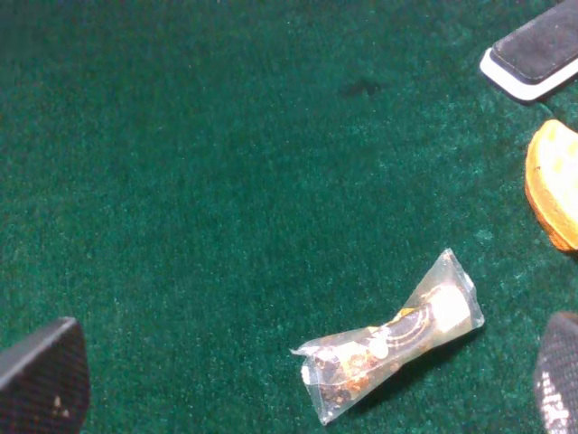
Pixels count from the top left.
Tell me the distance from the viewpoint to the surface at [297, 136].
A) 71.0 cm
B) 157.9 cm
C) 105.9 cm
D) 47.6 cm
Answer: D
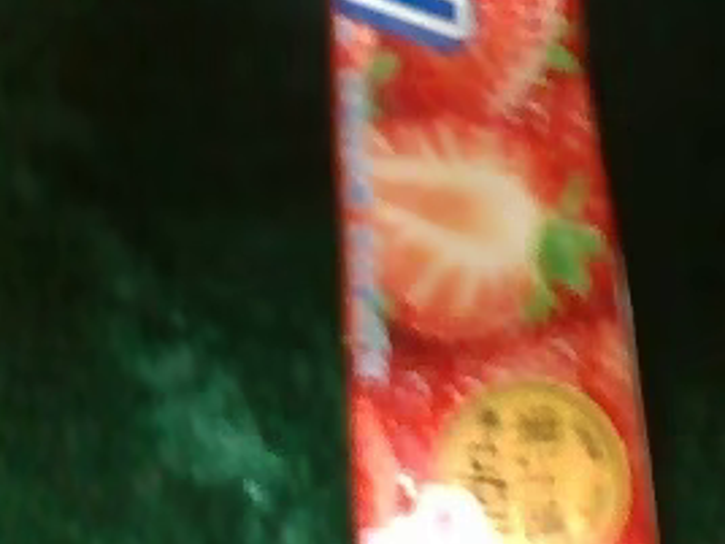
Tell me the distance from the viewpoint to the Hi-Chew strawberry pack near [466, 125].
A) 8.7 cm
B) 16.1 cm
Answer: B
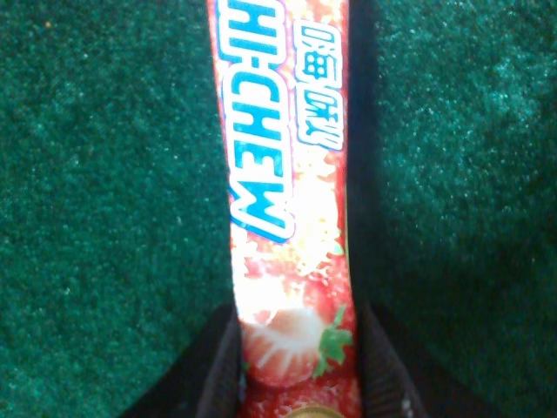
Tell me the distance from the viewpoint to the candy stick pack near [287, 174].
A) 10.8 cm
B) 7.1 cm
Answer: A
